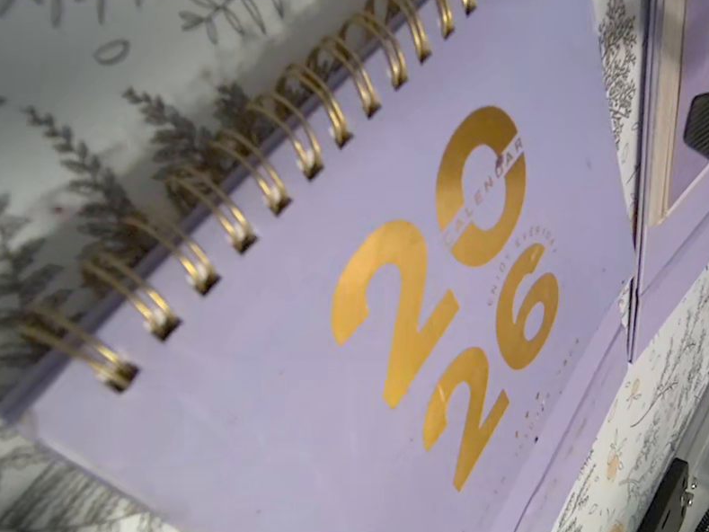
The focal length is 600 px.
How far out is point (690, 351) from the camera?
0.376 meters

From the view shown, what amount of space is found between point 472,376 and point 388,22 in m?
0.092

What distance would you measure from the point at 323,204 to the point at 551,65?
0.087 meters

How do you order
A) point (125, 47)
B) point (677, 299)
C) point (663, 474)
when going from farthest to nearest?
point (663, 474) > point (677, 299) > point (125, 47)

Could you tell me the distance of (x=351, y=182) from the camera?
126 millimetres

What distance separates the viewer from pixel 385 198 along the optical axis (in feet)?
0.437

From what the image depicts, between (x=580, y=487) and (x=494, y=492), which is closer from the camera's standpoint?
(x=494, y=492)

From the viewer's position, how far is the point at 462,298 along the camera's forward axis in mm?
160

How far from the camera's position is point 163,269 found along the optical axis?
0.107m

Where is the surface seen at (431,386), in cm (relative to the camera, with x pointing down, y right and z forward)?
(3.0, 2.1, 15.9)

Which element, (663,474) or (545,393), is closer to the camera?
(545,393)

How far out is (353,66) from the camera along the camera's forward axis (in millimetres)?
122

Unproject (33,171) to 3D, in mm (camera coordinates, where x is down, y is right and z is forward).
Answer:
(-12, -42, 97)

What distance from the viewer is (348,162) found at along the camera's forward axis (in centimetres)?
12.5

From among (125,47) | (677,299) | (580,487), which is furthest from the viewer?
(677,299)

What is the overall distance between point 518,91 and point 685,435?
1.280ft

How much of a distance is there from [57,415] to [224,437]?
0.096 ft

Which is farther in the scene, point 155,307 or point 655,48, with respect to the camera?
point 655,48

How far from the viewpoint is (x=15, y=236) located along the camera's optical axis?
0.098 metres

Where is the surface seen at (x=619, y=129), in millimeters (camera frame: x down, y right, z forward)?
(-51, 104, 223)

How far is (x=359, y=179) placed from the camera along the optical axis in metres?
0.128
